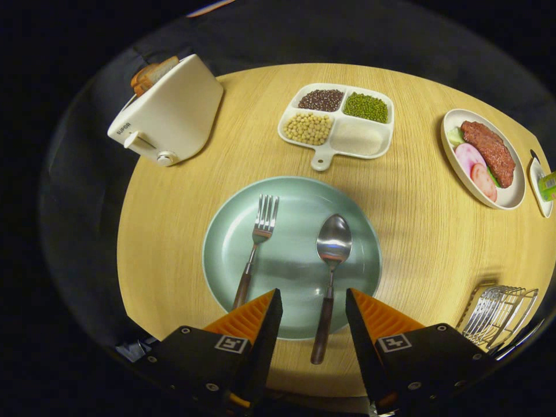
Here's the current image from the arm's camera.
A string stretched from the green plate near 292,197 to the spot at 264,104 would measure 22.9 centimetres.
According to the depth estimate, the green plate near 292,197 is 23.2 centimetres from the camera.
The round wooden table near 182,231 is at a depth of 28.4 centimetres.
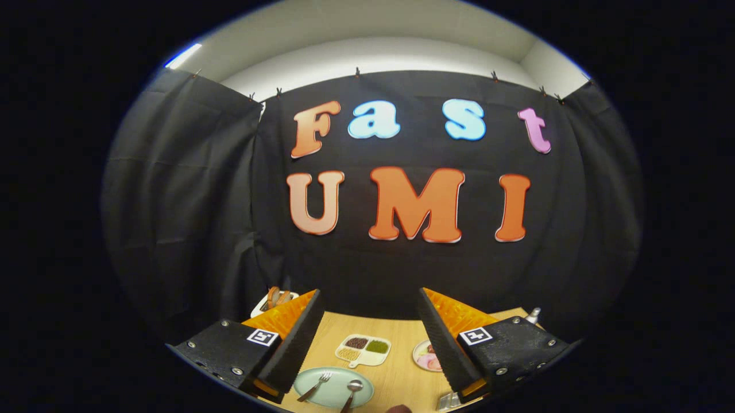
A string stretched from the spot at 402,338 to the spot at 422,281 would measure 29.3 centimetres.
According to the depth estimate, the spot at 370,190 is 74.7 centimetres from the camera.
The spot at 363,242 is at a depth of 77.9 centimetres.
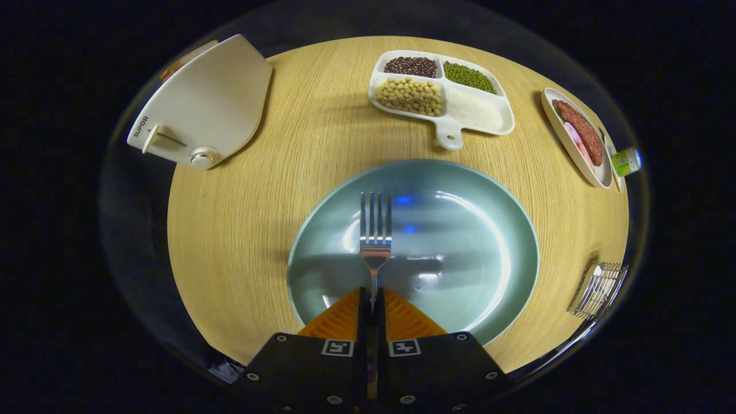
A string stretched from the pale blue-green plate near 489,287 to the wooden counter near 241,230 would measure 26.5 centimetres.
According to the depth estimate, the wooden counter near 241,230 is 17.5 centimetres from the camera.
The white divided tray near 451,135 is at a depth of 14.3 centimetres.
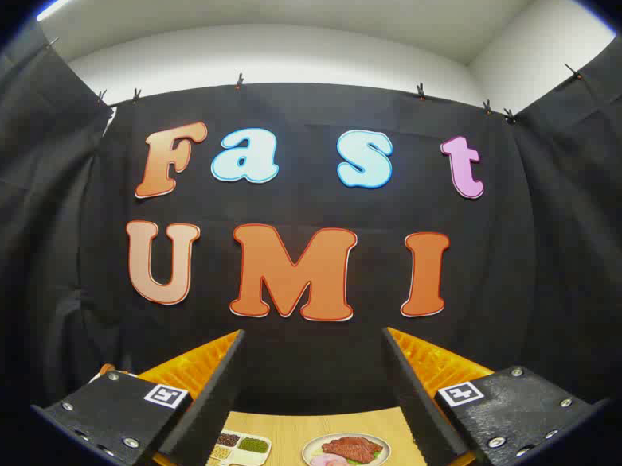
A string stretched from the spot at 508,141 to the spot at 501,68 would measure 127.5 centimetres.
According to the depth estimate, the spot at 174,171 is 80.5 centimetres from the camera.
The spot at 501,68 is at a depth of 121.3 centimetres.
